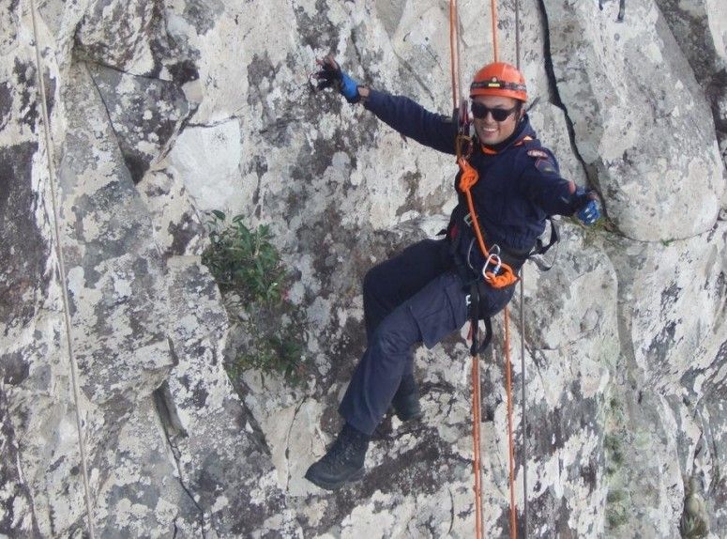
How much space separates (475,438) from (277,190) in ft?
7.81

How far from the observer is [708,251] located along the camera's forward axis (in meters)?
10.4

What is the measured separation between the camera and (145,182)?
6.62m

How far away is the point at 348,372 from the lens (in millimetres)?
7547

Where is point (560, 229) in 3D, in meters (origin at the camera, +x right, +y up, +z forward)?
(1.84, 0.37, 9.19)

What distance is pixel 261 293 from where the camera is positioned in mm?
7203

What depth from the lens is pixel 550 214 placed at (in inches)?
239

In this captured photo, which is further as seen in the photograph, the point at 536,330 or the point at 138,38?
the point at 536,330

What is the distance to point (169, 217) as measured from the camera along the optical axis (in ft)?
22.1

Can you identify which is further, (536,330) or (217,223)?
(536,330)

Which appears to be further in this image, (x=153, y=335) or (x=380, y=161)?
(x=380, y=161)

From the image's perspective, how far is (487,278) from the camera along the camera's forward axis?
20.7ft

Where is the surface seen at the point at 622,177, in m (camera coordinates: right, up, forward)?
(2.46, 0.88, 9.34)

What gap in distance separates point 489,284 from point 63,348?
2.70 meters

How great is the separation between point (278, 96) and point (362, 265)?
1.45 meters

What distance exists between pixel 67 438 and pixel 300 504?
2135 millimetres

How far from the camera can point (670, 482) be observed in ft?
33.6

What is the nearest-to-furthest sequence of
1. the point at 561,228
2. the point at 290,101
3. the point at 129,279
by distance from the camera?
the point at 129,279 → the point at 290,101 → the point at 561,228

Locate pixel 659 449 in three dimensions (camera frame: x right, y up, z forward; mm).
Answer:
(3066, -1858, 10148)

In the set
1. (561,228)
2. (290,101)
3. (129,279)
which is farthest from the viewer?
(561,228)

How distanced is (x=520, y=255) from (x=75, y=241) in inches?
112

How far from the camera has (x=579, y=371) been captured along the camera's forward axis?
9.12m

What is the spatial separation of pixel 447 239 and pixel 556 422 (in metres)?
2.95
